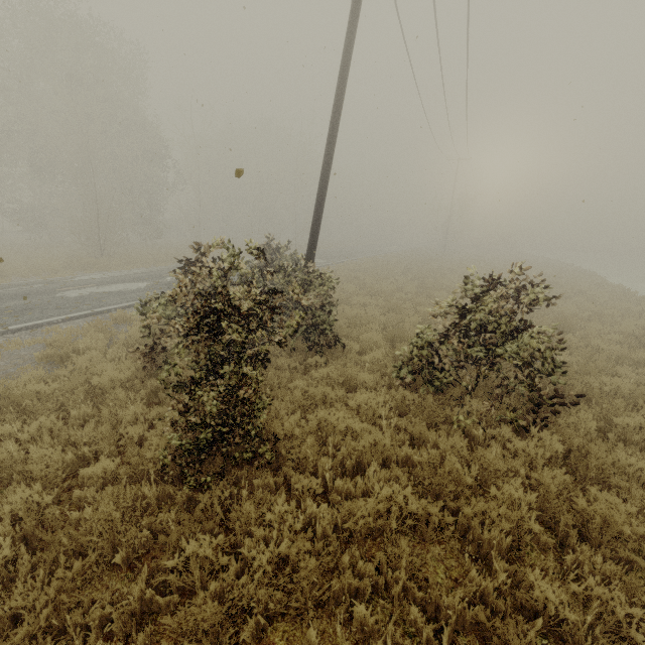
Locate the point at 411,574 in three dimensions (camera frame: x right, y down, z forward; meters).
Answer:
(0.94, 2.67, 3.42)

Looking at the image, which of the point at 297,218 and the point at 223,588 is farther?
the point at 297,218

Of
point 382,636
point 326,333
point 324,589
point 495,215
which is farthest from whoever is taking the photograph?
point 495,215

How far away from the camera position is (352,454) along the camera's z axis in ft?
16.5

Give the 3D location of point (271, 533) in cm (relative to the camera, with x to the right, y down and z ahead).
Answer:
(-58, 239, 365)

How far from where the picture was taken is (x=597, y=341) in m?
10.1

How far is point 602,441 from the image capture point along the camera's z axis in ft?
18.0

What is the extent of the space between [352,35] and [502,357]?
7785 mm

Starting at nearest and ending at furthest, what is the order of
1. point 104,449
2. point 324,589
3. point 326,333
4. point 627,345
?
1. point 324,589
2. point 104,449
3. point 326,333
4. point 627,345

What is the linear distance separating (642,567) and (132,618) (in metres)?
5.25

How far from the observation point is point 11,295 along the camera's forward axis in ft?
39.6

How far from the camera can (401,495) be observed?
13.1 feet

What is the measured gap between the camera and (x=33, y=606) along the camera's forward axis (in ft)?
10.1

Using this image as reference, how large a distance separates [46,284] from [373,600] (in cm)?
1718

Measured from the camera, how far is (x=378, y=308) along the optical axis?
43.4 ft

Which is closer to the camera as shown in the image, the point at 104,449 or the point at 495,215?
the point at 104,449

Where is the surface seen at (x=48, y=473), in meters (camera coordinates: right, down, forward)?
(-3.66, 2.02, 4.32)

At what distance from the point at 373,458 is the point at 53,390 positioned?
20.4 ft

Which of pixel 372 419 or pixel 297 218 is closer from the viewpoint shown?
pixel 372 419

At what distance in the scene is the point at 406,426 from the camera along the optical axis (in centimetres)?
545

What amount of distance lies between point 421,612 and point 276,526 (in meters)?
1.67

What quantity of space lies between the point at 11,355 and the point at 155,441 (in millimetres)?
6336

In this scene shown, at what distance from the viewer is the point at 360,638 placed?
299 cm
